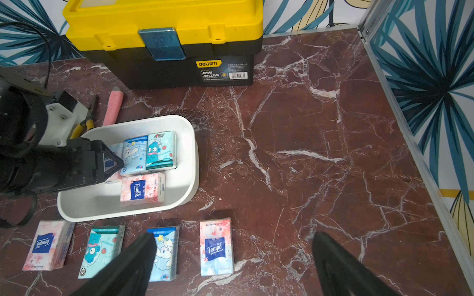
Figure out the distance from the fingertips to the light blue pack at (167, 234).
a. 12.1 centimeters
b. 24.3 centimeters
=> b
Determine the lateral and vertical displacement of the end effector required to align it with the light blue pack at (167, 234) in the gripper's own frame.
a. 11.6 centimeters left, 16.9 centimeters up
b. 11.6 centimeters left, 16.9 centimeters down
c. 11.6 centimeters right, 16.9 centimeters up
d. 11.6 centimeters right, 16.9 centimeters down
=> b
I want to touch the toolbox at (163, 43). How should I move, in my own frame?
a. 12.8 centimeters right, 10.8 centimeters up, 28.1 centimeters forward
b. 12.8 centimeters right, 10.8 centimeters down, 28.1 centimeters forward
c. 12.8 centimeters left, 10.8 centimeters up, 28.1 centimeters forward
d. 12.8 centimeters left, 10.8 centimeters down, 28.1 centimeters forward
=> c
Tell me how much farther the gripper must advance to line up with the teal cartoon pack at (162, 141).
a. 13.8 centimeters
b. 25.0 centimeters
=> b
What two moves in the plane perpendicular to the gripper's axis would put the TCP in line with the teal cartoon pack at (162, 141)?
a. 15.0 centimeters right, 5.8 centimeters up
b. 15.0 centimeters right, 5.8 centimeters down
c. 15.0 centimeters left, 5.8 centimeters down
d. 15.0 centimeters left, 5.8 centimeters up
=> c
